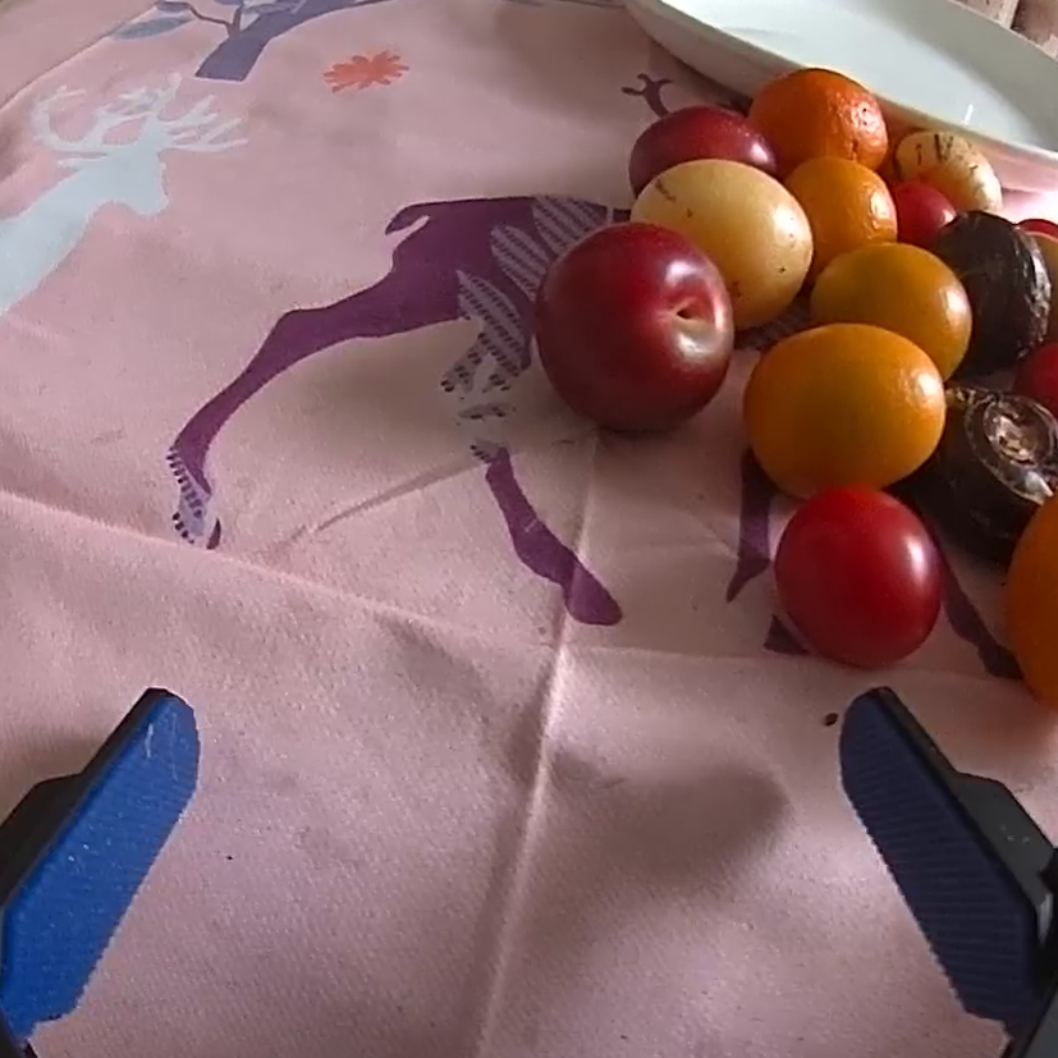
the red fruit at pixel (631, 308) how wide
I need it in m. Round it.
0.04 m
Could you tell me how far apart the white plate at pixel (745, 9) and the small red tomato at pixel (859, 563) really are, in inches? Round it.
Close to 13 in.
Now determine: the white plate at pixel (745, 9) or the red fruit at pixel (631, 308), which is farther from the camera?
The white plate is more distant.
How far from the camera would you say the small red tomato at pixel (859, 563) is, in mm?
Roughly 121 mm from the viewpoint.
